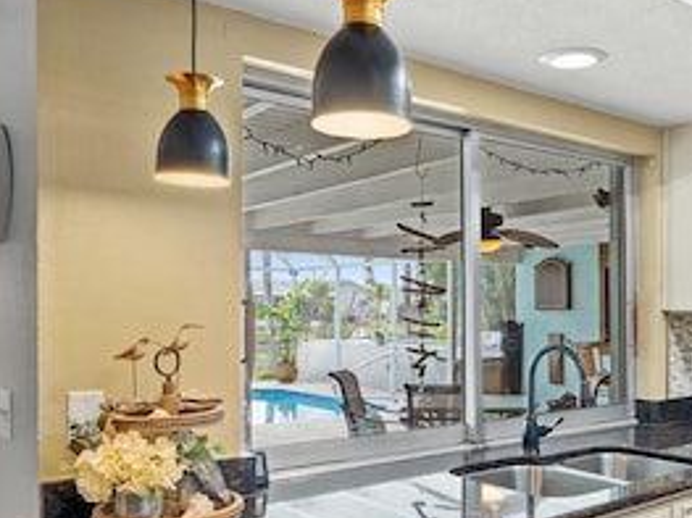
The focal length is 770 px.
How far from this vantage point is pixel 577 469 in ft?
8.43

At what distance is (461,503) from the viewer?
76.7 inches

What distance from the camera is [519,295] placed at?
2974 mm

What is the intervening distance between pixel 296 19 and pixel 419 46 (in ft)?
1.28

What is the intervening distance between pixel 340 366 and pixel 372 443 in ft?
0.89

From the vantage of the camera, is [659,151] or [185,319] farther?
[659,151]

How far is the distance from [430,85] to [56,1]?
110cm

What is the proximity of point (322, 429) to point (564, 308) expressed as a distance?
1246 millimetres

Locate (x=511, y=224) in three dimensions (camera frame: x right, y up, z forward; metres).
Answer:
(0.66, 0.13, 2.96)

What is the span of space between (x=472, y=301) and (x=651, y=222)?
1008 millimetres

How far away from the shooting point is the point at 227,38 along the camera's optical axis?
2.11 meters

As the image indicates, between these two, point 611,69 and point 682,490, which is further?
point 611,69

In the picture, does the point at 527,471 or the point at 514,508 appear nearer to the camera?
the point at 514,508

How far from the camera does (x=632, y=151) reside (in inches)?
123

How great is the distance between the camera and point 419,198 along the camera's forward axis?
9.26ft

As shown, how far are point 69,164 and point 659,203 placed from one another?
2.38 metres

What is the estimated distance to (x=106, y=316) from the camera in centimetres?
185

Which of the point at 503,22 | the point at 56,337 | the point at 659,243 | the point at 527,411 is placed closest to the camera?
the point at 56,337

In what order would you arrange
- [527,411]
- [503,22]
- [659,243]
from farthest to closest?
[659,243] > [527,411] > [503,22]

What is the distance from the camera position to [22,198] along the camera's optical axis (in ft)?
6.25

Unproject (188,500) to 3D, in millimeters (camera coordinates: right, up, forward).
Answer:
(-326, -520, 1674)

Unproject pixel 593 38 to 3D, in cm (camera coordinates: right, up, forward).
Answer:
(72, 63, 220)

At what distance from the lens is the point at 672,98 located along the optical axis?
275 centimetres
